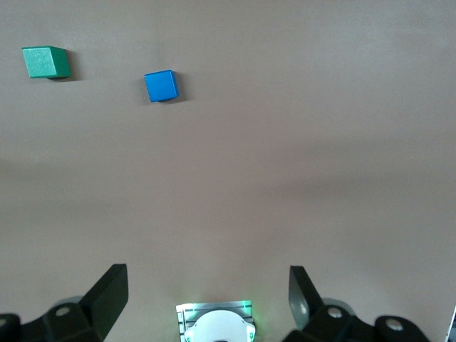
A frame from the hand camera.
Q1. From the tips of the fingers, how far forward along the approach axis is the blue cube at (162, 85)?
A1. 36 centimetres

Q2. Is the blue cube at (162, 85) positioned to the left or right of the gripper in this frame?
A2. left

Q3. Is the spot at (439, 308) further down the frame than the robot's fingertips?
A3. yes

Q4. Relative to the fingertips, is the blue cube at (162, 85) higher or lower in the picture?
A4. higher

